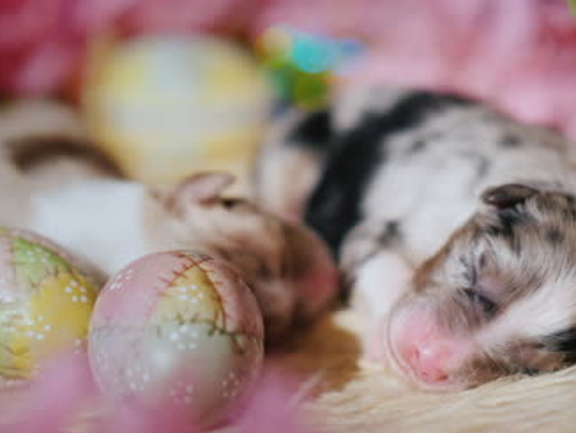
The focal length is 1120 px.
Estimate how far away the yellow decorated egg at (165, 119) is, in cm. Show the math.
Opposite edges: (81, 104), (271, 104)
Real size ≈ 8.1 cm
Size in pixels = 271 - 81 = 190 px
Distance = focal length × real size / size in pixels = 1120 × 8.1 / 190 = 47.7 cm
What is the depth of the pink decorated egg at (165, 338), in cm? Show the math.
Opposite edges: (87, 338), (264, 338)
Real size ≈ 4.0 cm
Size in pixels = 264 - 87 = 177 px
Distance = focal length × real size / size in pixels = 1120 × 4.0 / 177 = 25.3 cm
